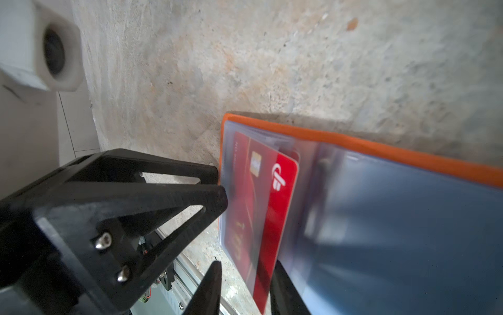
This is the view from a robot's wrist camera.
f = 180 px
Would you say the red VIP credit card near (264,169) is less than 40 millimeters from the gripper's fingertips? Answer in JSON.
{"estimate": false}

